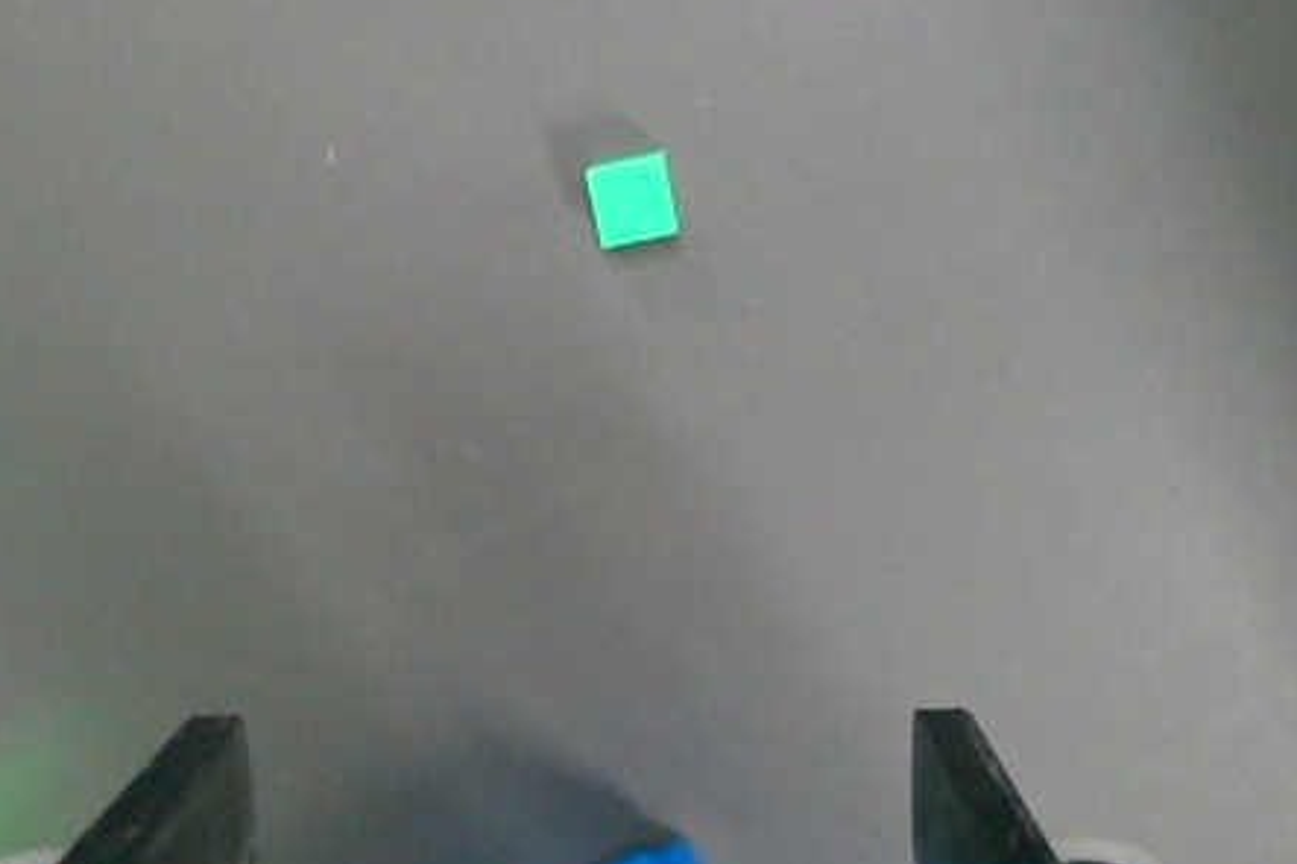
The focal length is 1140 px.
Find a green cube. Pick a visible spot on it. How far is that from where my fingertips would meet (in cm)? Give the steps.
Where the fingertips would meet: at (585, 787), depth ≈ 16.4 cm
Green cube: at (630, 191), depth ≈ 52.8 cm
Forward = object depth - fingertip depth = 52.8 - 16.4 = 36.4 cm
Right of the fingertips ≈ -0.1 cm
Down from the fingertips ≈ -13.9 cm
Distance = sqrt(forward^2 + right^2 + down^2) = sqrt(36.4^2 + (-0.1)^2 + (-13.9)^2) = 39.0 cm
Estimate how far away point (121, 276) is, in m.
0.559
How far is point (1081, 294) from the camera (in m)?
0.540
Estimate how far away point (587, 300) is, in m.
0.551
